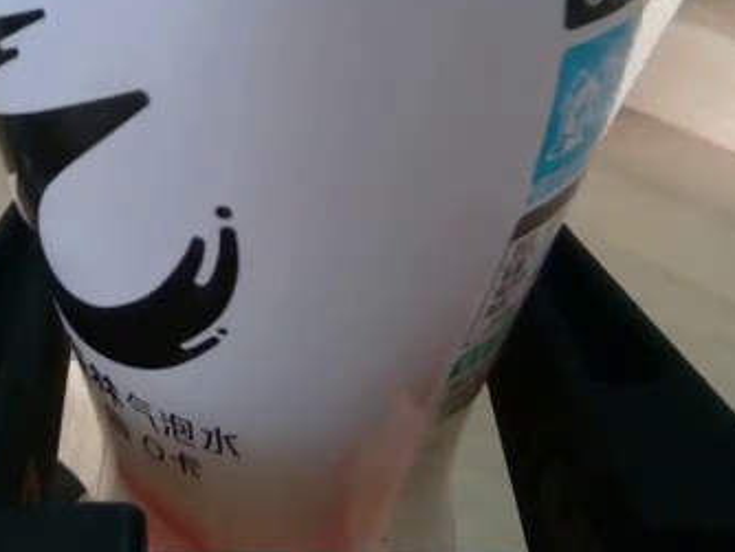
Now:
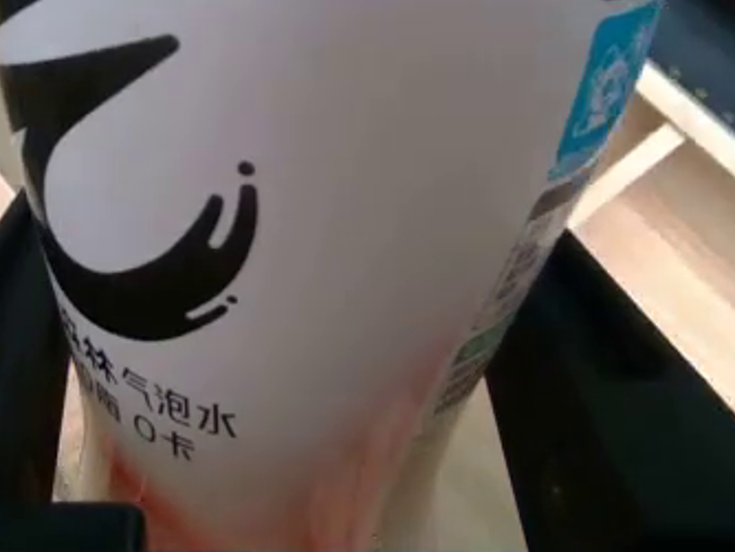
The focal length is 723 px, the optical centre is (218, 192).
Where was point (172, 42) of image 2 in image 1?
moved
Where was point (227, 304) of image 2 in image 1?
moved
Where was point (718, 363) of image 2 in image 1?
out of view
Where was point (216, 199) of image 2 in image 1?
moved
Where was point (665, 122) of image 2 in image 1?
out of view
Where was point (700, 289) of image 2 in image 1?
out of view
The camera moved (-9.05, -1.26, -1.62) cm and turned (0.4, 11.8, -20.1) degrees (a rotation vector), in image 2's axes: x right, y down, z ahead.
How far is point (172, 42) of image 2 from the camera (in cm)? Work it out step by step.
In image 1: it moved, so can't triangulate
Estimated depth: about 6.2 cm
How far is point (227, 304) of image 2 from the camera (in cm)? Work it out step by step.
In image 1: it moved, so can't triangulate
Estimated depth: about 7.2 cm
